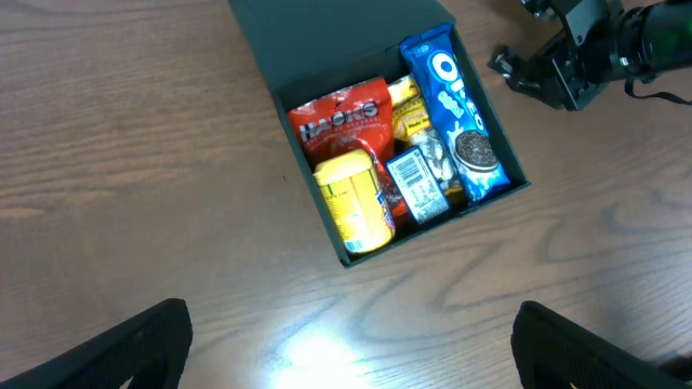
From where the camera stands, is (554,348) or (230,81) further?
(230,81)

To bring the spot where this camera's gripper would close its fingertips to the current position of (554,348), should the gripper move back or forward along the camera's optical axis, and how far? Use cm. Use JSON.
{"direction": "back", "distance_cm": 2.1}

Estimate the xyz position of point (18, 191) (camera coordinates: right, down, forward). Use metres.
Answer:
(-0.353, -0.003, 0.373)

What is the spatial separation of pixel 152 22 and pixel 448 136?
1.191 feet

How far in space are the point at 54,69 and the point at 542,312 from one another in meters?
0.515

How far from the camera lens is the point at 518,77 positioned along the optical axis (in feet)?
1.352

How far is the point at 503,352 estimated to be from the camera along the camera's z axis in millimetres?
398

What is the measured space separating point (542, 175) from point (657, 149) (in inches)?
6.48

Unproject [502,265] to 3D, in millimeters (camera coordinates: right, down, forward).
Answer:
(180, 83, 410)

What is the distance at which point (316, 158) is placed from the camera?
375mm

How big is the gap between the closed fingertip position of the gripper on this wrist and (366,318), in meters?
0.313

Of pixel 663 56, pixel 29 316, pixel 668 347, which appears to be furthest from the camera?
pixel 668 347

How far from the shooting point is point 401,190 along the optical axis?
34.3 centimetres

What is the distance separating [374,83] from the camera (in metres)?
0.373

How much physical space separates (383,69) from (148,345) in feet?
1.139

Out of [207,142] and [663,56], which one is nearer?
[663,56]

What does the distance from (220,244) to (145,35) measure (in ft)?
0.851

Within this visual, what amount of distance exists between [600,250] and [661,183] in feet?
0.404

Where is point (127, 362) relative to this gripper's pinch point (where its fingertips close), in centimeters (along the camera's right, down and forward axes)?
(-4.5, 0.1, -2.3)

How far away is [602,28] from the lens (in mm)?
320

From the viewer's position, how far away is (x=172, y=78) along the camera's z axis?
40.1 centimetres

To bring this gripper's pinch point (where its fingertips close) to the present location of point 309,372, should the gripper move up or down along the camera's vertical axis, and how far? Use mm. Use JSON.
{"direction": "down", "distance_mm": 158}

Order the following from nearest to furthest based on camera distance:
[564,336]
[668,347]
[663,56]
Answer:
[564,336] < [663,56] < [668,347]

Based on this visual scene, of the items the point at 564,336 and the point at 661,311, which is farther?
the point at 661,311

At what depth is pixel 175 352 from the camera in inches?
3.57

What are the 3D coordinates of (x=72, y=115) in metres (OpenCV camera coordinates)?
(-0.307, -0.089, 0.387)

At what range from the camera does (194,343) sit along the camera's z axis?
0.371 metres
